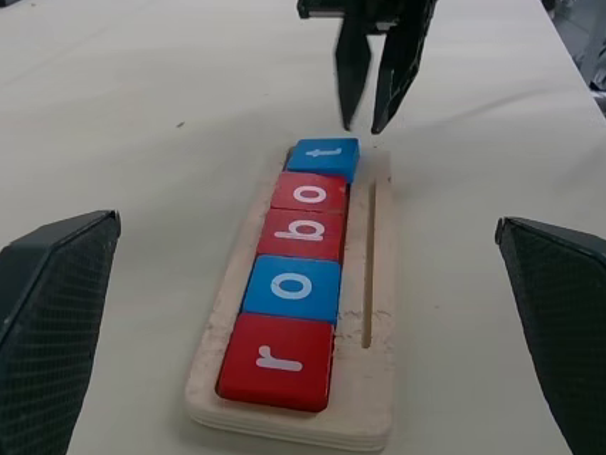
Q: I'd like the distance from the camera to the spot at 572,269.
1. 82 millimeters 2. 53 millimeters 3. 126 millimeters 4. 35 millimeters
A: 1. 82 millimeters
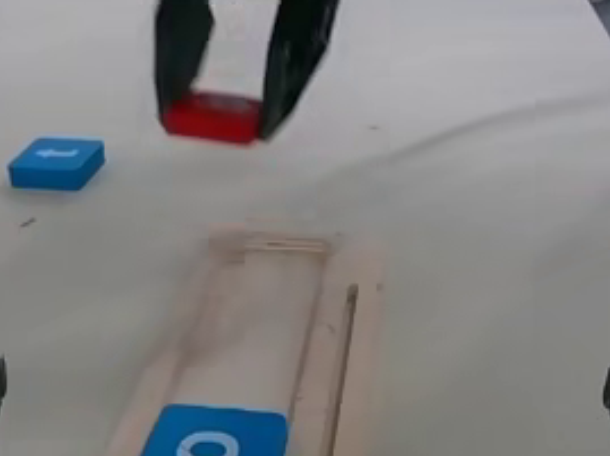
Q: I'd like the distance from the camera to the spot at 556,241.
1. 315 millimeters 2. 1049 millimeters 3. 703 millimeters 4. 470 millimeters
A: 1. 315 millimeters
